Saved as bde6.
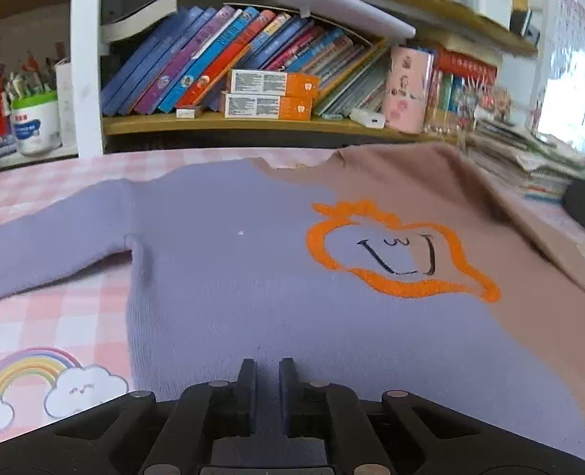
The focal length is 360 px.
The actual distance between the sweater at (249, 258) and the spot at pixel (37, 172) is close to 38.2 centimetres.
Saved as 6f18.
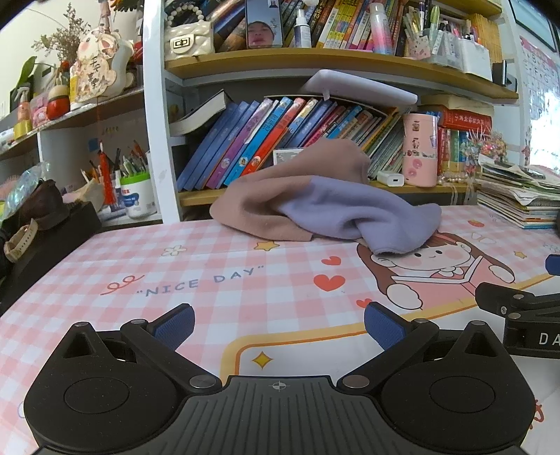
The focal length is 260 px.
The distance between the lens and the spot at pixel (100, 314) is 23.1 centimetres.
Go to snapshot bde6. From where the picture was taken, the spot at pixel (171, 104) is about 55.4 centimetres away.
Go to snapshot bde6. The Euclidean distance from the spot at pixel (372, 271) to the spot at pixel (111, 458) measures 20.9 centimetres.
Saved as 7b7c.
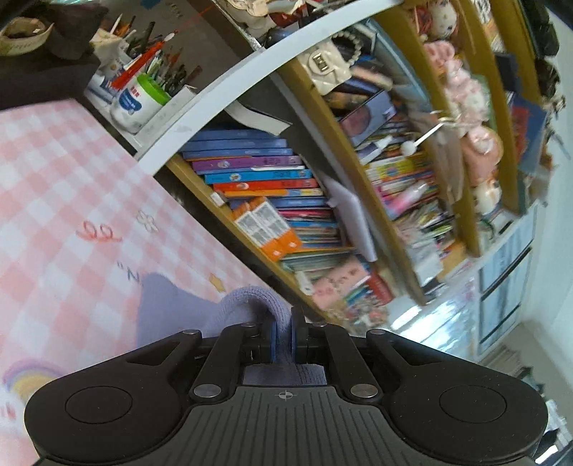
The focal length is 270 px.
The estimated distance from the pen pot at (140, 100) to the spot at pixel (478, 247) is 111.0 centimetres.
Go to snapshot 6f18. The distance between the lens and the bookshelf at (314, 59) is 44.3 centimetres.
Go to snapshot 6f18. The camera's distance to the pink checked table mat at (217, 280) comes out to 29.4 centimetres.
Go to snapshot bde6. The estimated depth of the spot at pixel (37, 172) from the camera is 40.7 centimetres.
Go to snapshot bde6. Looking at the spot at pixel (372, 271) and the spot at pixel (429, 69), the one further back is the spot at pixel (429, 69).
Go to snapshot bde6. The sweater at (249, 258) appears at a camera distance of 24.5 centimetres.
